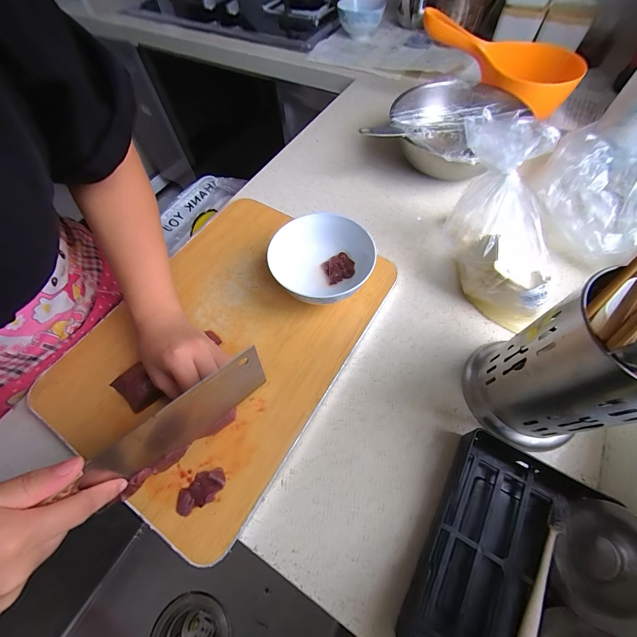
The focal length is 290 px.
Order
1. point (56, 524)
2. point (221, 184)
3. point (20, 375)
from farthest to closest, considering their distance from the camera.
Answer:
point (221, 184), point (20, 375), point (56, 524)

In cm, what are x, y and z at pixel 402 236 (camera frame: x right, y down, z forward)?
(13.0, -12.6, 44.7)

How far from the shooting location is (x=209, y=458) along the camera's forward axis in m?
0.295

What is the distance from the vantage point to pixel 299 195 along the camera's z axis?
1.637ft

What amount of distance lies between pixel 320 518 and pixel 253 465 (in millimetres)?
83

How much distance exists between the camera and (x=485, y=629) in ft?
0.777

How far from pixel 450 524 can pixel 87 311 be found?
47.7 cm

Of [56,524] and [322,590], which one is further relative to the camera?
[322,590]

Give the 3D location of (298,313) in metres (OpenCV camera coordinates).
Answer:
(-0.026, -0.006, 0.371)

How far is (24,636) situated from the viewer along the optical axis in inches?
16.48

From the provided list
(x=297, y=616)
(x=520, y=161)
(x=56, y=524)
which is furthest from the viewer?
(x=297, y=616)

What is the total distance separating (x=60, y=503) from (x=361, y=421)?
0.831 ft

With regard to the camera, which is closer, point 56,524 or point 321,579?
point 56,524

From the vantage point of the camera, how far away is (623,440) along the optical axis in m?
0.278

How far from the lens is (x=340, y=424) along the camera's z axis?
1.049 ft

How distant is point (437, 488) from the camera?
0.287 metres

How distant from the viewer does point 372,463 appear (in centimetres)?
29.9

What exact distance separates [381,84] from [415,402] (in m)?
0.753

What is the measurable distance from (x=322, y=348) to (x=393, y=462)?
0.144 m

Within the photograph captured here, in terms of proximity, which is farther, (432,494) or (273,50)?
(273,50)

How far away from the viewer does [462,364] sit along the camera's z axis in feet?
1.134

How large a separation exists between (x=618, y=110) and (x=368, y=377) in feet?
2.210

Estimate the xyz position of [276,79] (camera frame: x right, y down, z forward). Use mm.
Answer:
(-118, -675, 819)
